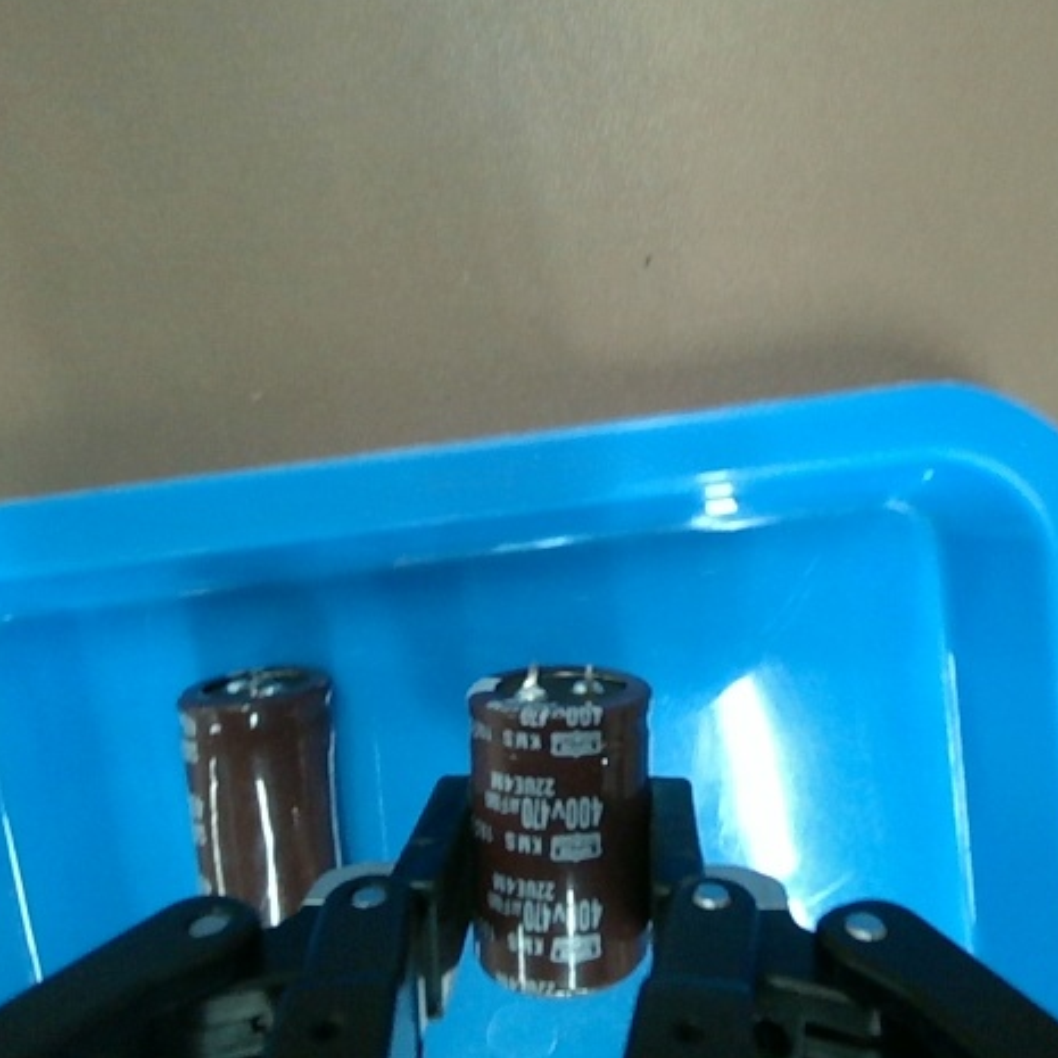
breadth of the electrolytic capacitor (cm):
2.7
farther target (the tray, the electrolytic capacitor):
tray
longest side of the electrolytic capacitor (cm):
5.0
